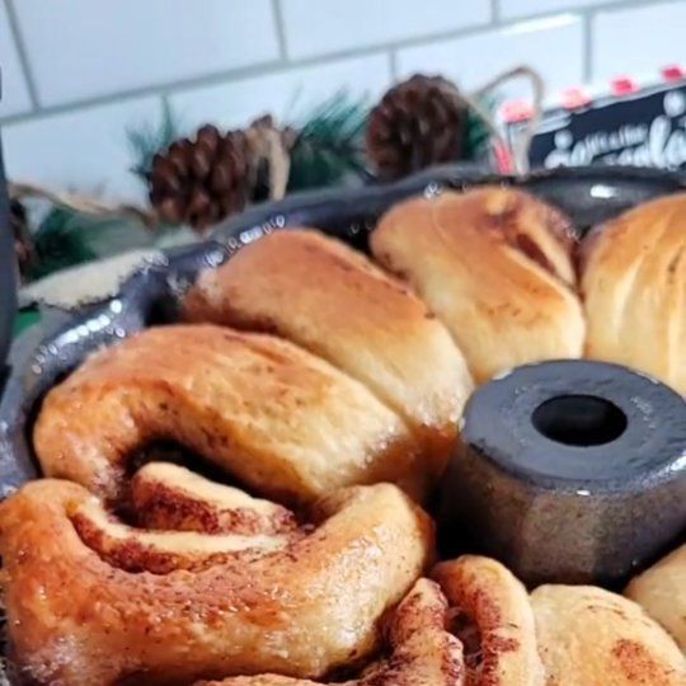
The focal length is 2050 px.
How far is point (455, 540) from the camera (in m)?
0.568
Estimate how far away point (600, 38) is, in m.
0.915
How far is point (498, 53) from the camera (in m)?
0.899
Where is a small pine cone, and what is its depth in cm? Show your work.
Location: (201, 178)
Edges: (158, 211), (247, 145)
Span in the image = sqrt((247 - 158)^2 + (211 - 145)^2) = 111 px
True span: about 4.3 cm
Depth = focal length * true span / span in the image = 2050 * 4.3 / 111 = 79.4 cm
